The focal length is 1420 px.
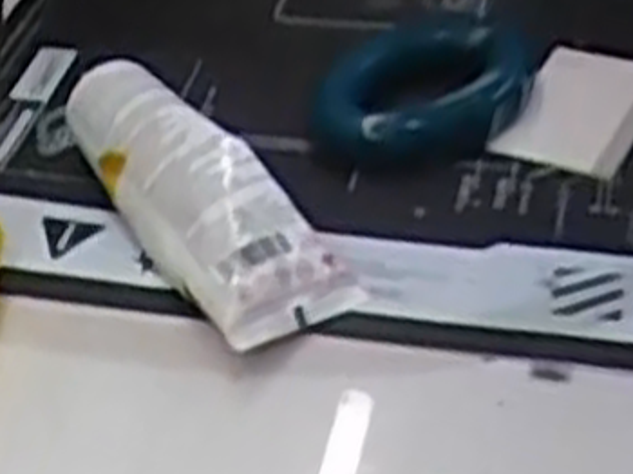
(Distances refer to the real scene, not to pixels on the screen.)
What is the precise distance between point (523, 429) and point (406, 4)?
28.6 cm

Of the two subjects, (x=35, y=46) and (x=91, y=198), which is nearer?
(x=91, y=198)

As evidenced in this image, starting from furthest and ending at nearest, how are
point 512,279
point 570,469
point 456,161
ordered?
point 456,161 → point 512,279 → point 570,469

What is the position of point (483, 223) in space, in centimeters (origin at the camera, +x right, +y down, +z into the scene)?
(6.0, -0.5, 51.6)

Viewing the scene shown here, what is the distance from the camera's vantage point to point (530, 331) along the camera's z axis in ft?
1.553

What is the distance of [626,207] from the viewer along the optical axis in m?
0.531

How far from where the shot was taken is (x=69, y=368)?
474 millimetres

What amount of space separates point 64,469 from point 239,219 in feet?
0.339

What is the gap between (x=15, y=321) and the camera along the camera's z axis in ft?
1.612

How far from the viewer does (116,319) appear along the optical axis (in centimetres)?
48.9

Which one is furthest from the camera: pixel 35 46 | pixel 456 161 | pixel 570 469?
pixel 35 46

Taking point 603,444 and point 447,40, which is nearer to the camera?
point 603,444

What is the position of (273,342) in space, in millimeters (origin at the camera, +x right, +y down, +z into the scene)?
(-14, 34, 465)

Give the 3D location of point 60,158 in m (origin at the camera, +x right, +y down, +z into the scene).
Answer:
(-0.102, -0.031, 0.562)

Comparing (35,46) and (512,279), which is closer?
(512,279)

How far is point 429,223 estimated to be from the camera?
20.40 inches

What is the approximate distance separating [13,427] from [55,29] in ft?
0.811

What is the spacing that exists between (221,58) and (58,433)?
211mm

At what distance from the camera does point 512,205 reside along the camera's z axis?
1.731ft

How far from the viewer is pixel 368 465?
16.70 inches

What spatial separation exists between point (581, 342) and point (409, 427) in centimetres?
6.8

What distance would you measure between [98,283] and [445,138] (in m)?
0.147

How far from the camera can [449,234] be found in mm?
511
